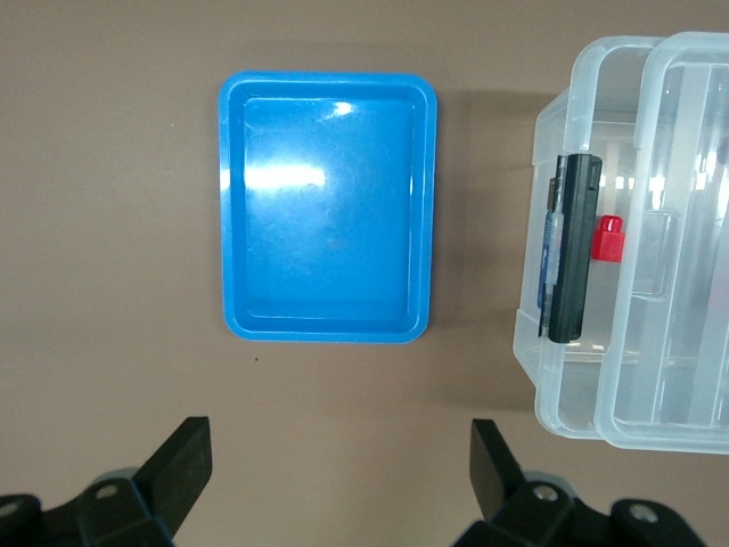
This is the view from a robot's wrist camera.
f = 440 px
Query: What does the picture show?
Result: A shallow blue tray sits on a beige-brown surface beside clear plastic containers holding a black item and a small red one, with black gripper fingers at the bottom edge.
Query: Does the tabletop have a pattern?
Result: No, the tabletop is a plain, smooth beige-brown surface.
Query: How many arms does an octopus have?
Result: An octopus has eight arms.
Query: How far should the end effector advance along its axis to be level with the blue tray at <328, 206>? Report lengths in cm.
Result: 42.2 centimeters
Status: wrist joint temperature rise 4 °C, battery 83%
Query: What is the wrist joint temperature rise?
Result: 4 °C
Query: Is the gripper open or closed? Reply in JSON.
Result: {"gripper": "open"}
